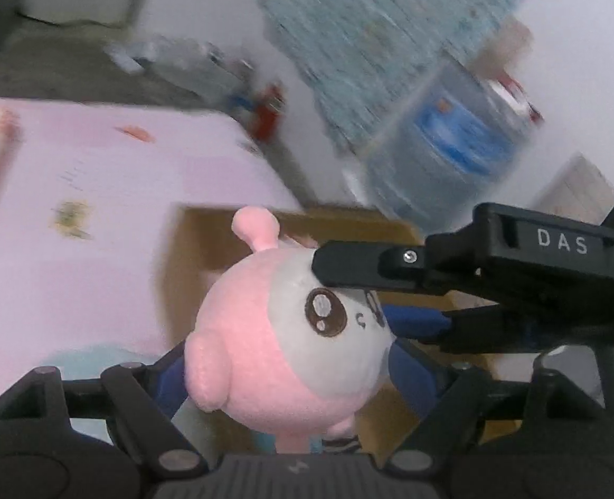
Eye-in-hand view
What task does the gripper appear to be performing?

Moving a soft toy into or out of a box.

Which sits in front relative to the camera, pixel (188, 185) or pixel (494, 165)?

The nearer one is pixel (188, 185).

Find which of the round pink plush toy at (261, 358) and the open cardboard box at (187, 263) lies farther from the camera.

That's the open cardboard box.

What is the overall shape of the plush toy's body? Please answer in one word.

Round

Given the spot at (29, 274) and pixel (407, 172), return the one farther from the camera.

Pixel (407, 172), by depth.

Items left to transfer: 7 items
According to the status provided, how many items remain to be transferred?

There are 7 items left to transfer.

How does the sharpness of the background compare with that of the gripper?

The background is blurrier.

